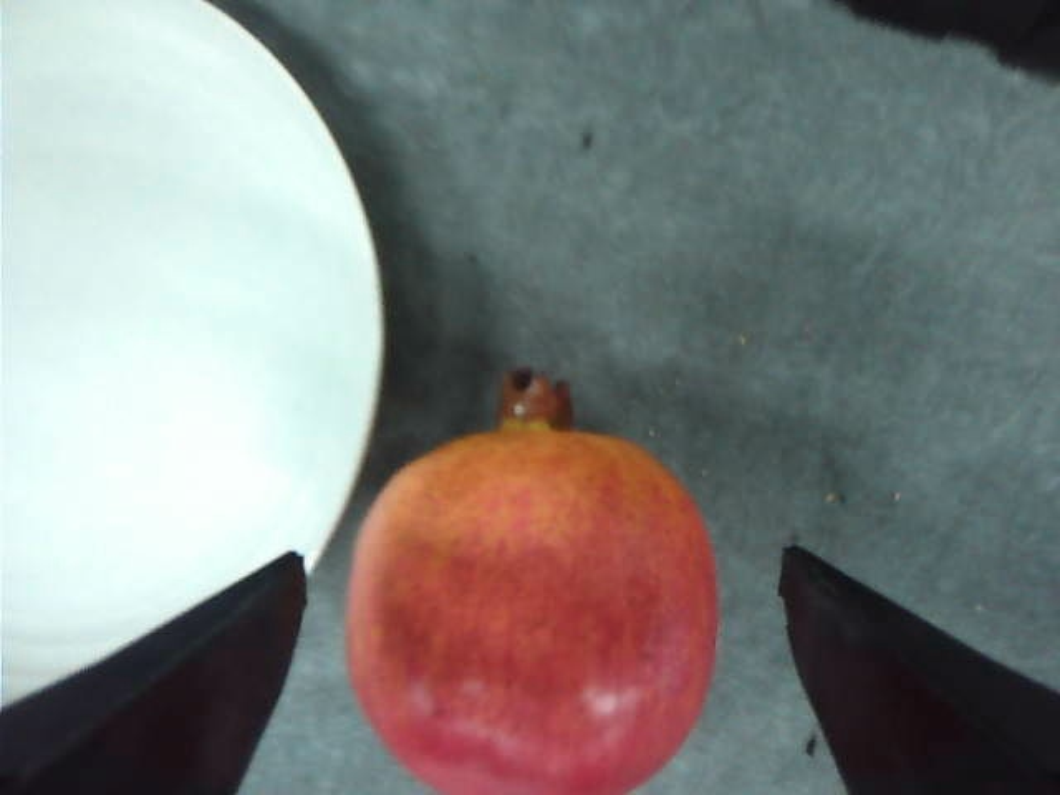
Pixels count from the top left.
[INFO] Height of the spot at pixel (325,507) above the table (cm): 2.0
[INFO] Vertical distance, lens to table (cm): 19.8
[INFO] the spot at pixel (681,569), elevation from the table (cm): 5.8
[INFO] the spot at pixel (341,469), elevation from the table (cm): 2.1
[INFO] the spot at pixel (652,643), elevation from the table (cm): 6.7
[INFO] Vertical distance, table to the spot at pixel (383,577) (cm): 6.5
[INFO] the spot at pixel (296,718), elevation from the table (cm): 0.0
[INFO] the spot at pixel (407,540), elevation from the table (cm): 6.5
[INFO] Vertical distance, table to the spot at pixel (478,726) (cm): 7.4
